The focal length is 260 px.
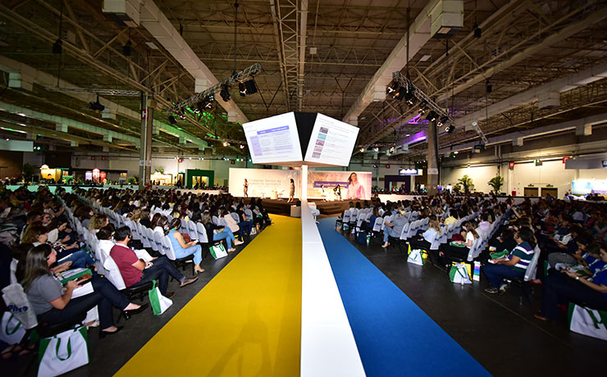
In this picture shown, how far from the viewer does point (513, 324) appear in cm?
314

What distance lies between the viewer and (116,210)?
6.62 metres

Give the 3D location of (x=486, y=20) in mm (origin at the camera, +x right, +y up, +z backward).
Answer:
(5088, 4678, -7199)

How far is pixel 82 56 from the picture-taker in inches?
308

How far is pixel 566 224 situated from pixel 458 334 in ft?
15.9

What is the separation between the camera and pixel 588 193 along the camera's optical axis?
16078 millimetres

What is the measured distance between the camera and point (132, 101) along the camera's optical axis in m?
15.6

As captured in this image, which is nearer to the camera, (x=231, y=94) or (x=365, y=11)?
(x=365, y=11)

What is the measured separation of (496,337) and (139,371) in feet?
11.9

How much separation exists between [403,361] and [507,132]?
969 inches

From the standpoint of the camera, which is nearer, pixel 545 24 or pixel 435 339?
pixel 435 339

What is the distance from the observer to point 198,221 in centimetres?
525

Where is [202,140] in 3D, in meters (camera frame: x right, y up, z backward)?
(-10.45, 4.95, -26.75)

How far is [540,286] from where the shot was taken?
4379 millimetres

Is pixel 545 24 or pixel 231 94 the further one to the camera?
pixel 231 94

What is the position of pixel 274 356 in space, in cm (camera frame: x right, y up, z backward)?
(-28, -162, -251)

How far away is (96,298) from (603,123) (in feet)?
75.6

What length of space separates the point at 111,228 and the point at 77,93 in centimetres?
1298

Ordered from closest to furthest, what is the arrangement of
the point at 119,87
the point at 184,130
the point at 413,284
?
1. the point at 413,284
2. the point at 119,87
3. the point at 184,130

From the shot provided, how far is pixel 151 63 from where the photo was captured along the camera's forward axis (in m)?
11.0

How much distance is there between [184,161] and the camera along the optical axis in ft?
107

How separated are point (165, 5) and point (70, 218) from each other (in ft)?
21.1

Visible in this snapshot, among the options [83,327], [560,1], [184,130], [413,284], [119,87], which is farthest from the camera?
[184,130]
